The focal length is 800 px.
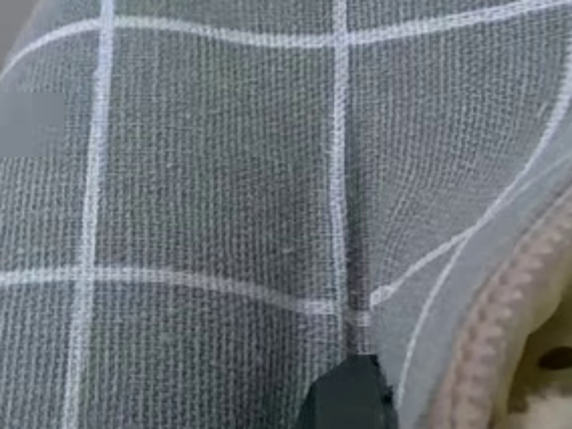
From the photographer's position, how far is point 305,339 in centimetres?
9.8

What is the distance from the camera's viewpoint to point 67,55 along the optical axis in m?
0.11

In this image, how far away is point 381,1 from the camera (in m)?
0.12

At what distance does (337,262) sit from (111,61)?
0.04 metres

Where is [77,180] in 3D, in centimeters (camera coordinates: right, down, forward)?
(-2.5, -0.4, 10.0)

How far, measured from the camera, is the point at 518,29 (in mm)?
104

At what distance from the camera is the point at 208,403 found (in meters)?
0.09

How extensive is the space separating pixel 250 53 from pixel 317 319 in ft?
0.13

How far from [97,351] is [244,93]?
43 mm

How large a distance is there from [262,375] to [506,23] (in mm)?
55

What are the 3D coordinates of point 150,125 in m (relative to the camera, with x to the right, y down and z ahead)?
(-0.017, -0.011, 0.106)

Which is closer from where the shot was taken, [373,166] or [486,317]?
[486,317]

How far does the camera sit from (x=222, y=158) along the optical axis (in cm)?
10.8

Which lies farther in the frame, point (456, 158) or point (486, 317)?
point (456, 158)

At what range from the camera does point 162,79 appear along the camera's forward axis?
11.1 centimetres

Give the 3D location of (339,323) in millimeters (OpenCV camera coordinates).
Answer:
(7, 14, 99)

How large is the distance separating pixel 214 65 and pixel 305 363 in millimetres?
44

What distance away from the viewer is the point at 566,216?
2.72 inches

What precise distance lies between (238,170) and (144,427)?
3.8 cm

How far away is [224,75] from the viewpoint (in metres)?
0.11
